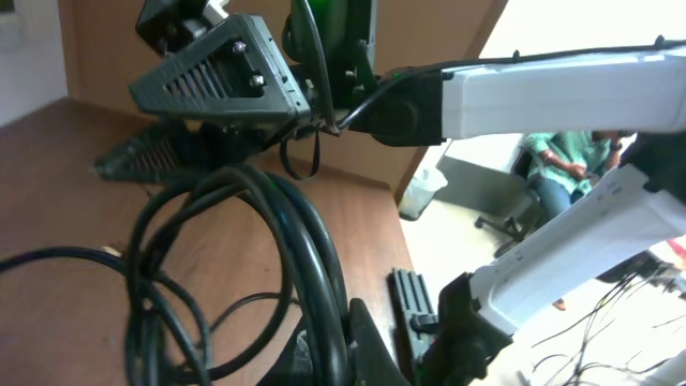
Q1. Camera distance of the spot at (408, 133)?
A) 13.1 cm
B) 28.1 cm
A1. B

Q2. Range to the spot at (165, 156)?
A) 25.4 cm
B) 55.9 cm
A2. A

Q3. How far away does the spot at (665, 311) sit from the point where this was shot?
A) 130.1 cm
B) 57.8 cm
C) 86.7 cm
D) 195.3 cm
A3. D

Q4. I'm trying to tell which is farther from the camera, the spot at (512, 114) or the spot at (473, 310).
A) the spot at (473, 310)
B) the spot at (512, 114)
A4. A

